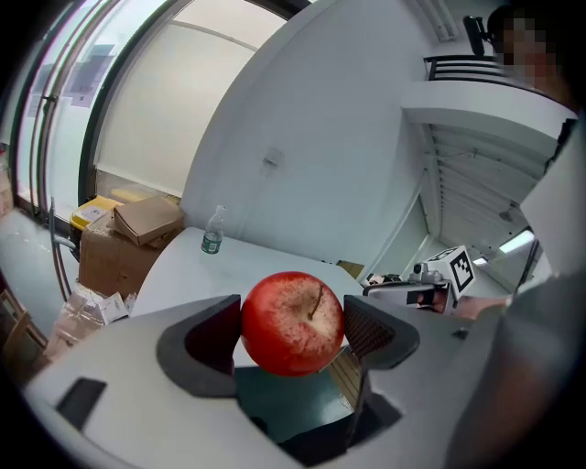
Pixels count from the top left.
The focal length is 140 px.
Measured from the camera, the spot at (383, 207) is 51.3 inches away.
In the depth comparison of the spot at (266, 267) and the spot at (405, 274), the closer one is the spot at (266, 267).
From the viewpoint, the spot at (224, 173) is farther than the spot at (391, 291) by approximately 17.3 inches.
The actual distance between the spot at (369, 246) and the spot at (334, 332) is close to 67.6 inches.
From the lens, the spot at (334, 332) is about 3.0 inches away.
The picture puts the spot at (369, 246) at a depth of 60.8 inches.
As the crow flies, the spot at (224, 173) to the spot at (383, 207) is 57.6 inches.
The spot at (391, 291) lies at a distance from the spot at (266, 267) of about 21.0 inches.
